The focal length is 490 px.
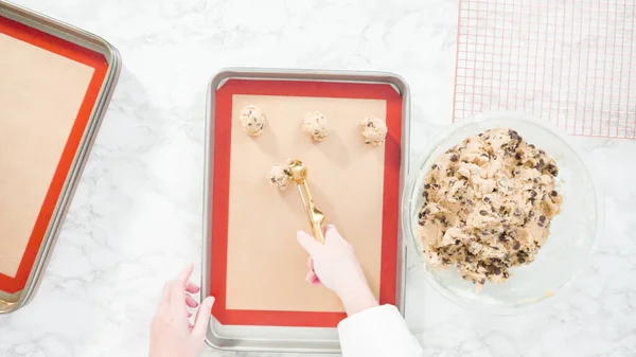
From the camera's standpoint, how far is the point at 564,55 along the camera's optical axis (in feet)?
3.18

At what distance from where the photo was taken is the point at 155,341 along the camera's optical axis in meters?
0.87

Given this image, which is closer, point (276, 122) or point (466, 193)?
point (466, 193)

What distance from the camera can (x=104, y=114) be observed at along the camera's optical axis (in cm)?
96

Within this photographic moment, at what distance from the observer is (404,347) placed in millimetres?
792

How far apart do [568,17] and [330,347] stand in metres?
0.80

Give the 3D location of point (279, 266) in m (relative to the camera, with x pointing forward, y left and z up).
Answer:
(0.92, 0.07, -0.17)

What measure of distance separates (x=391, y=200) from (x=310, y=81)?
27 cm

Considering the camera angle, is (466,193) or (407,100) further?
(407,100)

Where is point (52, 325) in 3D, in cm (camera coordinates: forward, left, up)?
(98, 53, -30)

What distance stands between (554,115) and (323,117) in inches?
18.5

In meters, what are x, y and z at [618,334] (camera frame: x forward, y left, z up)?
(0.98, -0.60, -0.31)

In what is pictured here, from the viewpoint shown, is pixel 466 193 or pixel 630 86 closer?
pixel 466 193

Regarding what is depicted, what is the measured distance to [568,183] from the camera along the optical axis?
835mm

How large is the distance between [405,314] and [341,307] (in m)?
0.13

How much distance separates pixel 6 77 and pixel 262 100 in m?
0.50

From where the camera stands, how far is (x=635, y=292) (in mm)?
978

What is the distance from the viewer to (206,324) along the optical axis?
87 centimetres

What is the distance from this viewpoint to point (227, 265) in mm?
922

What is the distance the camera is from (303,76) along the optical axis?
2.96ft

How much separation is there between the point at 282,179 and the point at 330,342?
332 mm
